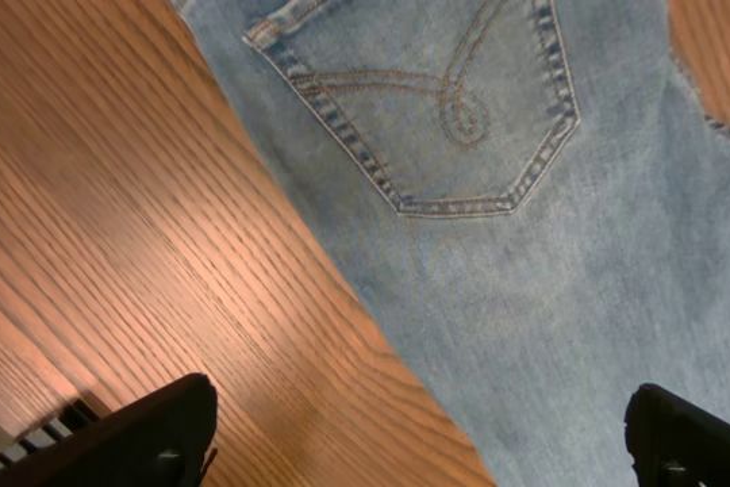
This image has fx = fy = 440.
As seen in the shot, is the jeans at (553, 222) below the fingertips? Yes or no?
No

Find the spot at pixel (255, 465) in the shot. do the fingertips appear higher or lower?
Higher

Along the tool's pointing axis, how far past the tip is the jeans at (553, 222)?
Roughly 17 centimeters

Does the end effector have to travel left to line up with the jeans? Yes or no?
No

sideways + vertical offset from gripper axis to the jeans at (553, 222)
8 centimeters to the right, 3 centimeters down

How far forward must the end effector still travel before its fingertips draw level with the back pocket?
Roughly 18 centimeters

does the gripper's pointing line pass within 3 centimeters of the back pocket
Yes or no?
No

